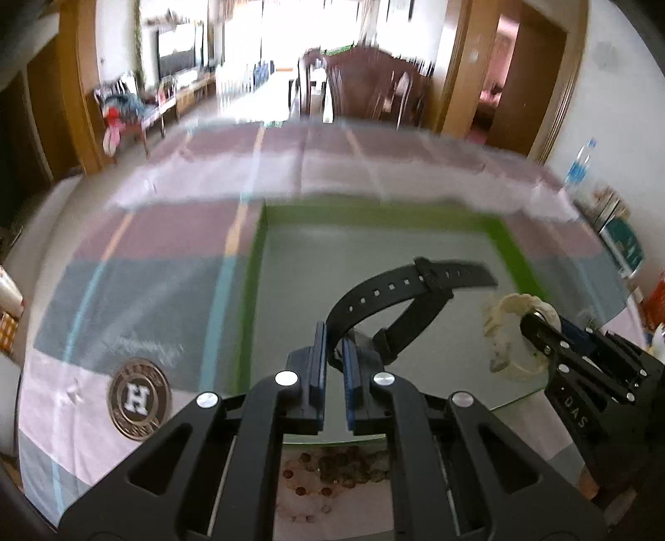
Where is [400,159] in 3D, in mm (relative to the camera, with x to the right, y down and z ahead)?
(137, -213, 481)

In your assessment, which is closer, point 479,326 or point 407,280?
point 407,280

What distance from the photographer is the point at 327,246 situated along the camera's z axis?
28.5cm

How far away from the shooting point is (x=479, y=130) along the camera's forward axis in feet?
10.318

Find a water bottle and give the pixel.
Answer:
(580, 167)

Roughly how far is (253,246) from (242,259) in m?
0.091

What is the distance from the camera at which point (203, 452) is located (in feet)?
0.147

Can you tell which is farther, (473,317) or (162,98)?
(162,98)

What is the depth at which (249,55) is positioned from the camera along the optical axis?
378.1 centimetres

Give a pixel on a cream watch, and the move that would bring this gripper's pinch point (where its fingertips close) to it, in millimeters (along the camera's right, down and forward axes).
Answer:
(509, 333), offset (128, 16, 17)

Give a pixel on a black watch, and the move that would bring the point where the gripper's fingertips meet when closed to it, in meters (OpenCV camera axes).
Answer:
(399,291), offset (0.025, -0.024, -0.038)

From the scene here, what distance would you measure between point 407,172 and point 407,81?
0.605 meters

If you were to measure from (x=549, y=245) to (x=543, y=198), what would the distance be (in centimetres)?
23.6

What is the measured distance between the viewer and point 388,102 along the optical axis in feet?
2.690

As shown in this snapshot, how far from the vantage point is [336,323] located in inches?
4.15

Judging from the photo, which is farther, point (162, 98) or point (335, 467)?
point (162, 98)

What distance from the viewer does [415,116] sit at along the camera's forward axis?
2194mm

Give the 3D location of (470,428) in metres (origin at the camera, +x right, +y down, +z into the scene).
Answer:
(0.037, 0.044, 0.051)

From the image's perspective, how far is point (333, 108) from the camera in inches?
32.64

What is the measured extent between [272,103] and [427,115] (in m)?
2.282
